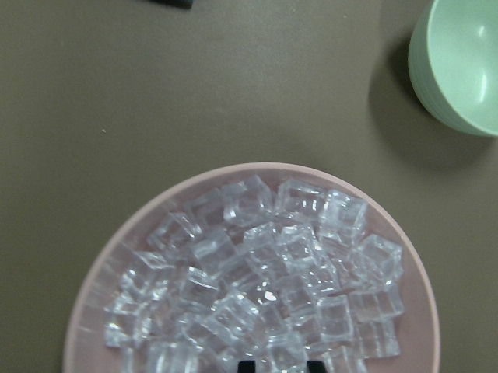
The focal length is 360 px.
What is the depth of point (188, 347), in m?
0.216
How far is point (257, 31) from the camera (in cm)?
29.2
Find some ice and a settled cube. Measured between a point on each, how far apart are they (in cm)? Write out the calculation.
Ice: pixel (299, 201), depth ≈ 21.2 cm
Settled cube: pixel (343, 221), depth ≈ 20.3 cm
Offset in the image plane ≈ 2.6 cm
Depth offset = 21.2 − 20.3 = 0.9 cm
Distance = √(offset in the image plane² + depth offset²) = √(2.6² + 0.9²) = 2.8 cm
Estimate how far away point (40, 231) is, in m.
0.253
